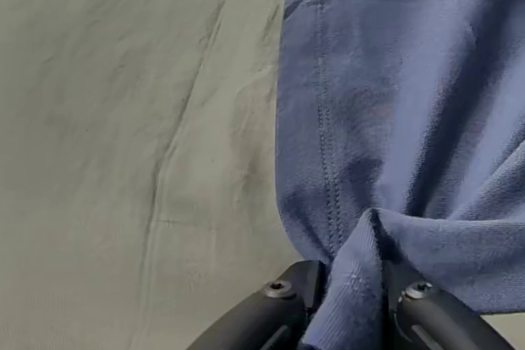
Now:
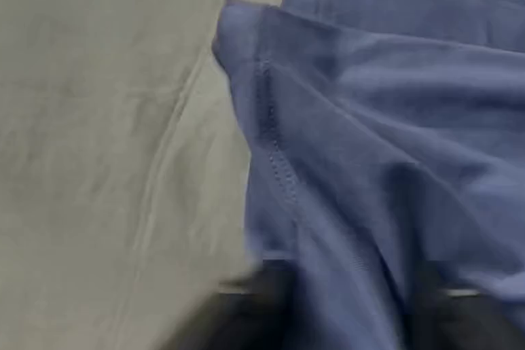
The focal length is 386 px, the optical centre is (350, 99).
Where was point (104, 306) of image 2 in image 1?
[221, 25]
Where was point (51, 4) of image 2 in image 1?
out of view
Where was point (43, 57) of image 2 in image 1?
out of view
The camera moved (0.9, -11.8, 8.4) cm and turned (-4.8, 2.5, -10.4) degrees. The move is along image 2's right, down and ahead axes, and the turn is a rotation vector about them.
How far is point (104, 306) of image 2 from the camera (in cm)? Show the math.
Same point in image 1: (221, 25)
Lens distortion: too large to triangulate
Estimated depth ≈ 8.3 cm
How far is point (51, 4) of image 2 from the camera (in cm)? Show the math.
Same point in image 1: out of view, so can't triangulate
Estimated depth ≈ 14.9 cm
